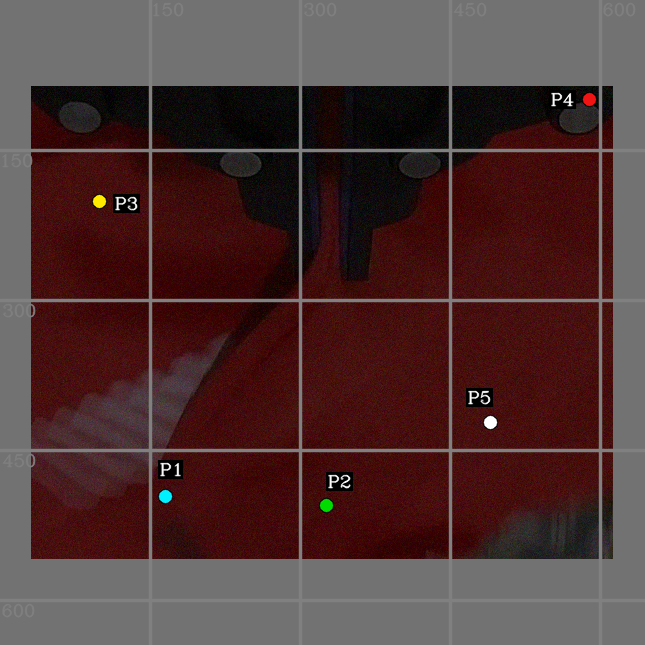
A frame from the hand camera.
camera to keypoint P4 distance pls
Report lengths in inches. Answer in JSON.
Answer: {"result_in": 2.5}
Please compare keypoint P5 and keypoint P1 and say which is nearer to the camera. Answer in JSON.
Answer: {"result": "keypoint P1"}
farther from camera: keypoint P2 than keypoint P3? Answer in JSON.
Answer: {"result": true}
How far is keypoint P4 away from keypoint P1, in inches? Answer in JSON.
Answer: {"result_in": 7.8}
